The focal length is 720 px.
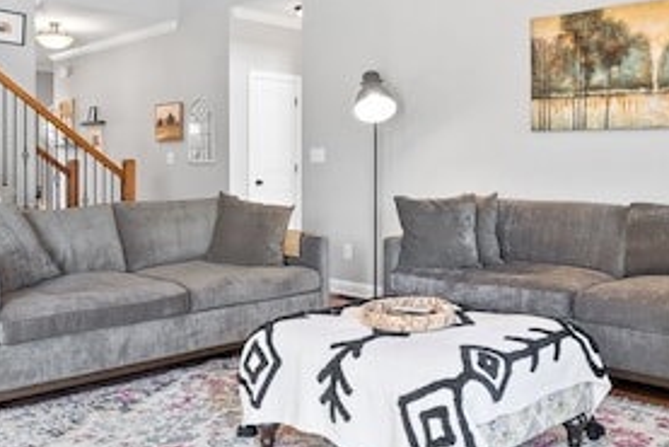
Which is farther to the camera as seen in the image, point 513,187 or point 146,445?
point 513,187

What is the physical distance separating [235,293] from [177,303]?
1.18 ft

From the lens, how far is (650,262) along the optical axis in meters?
3.86

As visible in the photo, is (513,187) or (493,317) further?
(513,187)

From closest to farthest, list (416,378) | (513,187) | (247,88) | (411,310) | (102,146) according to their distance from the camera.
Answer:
(416,378) < (411,310) < (513,187) < (247,88) < (102,146)

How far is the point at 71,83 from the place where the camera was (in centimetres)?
972

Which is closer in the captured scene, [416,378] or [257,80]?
[416,378]

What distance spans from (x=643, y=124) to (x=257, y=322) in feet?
8.22

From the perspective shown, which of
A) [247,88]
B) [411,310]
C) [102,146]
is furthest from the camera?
[102,146]

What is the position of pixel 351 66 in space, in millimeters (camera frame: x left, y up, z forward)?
(-136, 1264, 5673)

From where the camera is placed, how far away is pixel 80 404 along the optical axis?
3274 millimetres

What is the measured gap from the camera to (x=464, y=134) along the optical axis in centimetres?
504

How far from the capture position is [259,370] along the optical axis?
2.72m

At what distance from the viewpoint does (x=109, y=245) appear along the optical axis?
13.6 ft

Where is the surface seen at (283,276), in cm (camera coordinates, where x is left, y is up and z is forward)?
(29, -29, 415)

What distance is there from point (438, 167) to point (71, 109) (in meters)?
6.38

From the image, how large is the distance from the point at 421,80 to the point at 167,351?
9.00 ft

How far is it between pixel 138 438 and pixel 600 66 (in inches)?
130

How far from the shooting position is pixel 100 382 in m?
3.57

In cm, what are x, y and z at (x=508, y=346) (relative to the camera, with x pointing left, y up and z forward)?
(-59, -41, 249)

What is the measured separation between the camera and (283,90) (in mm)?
7710

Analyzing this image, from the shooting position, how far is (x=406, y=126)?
5360mm

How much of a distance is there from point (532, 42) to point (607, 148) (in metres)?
0.85
